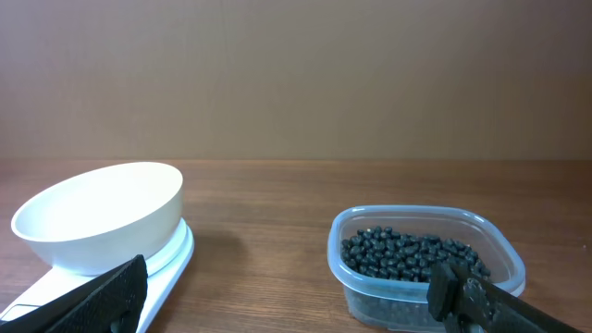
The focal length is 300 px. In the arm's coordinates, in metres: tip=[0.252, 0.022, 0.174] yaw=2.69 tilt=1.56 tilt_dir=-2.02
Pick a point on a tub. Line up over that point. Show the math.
Tub: at (344, 278)
Spot straight below the gripper: below the image
Gap right in the image: about 0.035 m
Gap up in the image: about 0.117 m
Image right, in the arm's axes = (cos(yaw), sin(yaw)) = (cos(2.69), sin(2.69)) = (-0.900, 0.436)
Image up, in the arm's axes = (-sin(yaw), cos(yaw)) = (-0.436, -0.900)
Move = gap right * image right + gap up * image up = 0.035 * (-0.900, 0.436) + 0.117 * (-0.436, -0.900) = (-0.083, -0.090) m
Goal = tip + move = (0.252, 0.022) + (-0.083, -0.090) = (0.169, -0.068) m
Distance to move = sqrt((-0.083)^2 + (-0.090)^2) = 0.122 m
Lined up before the move (within 0.02 m)? 0.122 >= 0.02, so no
